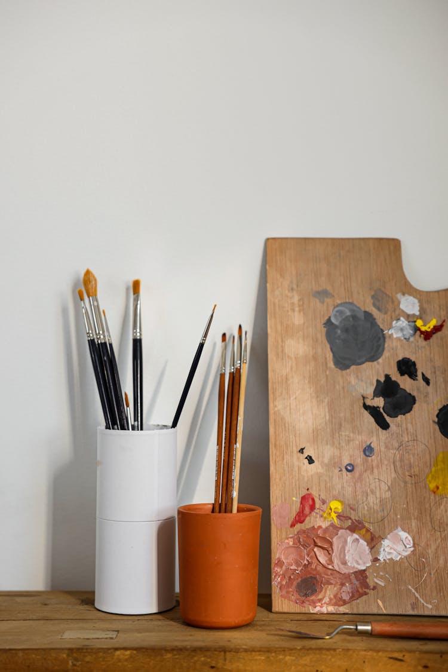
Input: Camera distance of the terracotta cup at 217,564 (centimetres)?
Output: 64.4cm
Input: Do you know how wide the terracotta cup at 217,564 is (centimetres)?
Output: 5.6cm
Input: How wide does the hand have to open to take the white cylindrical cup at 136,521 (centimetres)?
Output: 5.9cm
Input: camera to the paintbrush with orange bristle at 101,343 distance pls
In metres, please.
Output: 0.714m
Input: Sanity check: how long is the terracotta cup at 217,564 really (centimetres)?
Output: 8.8cm
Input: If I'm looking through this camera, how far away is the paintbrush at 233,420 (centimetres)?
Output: 67.6cm
